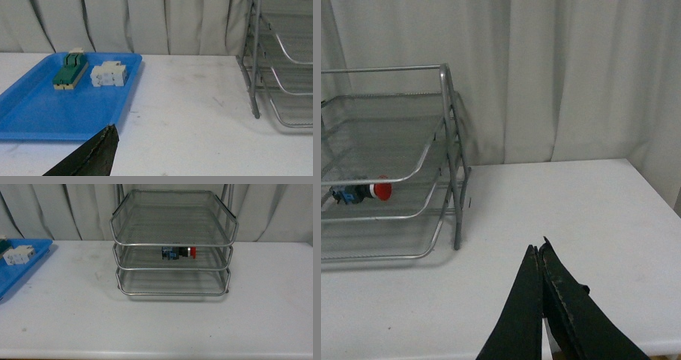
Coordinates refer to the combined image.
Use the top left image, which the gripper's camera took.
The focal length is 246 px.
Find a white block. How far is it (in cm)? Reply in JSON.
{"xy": [109, 75], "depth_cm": 59.1}
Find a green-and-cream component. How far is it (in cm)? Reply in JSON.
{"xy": [69, 71], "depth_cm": 61.1}
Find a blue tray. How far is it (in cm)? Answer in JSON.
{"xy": [31, 109], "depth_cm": 52.5}
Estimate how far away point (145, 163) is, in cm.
40.3
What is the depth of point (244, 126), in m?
0.48
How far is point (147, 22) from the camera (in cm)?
67.4
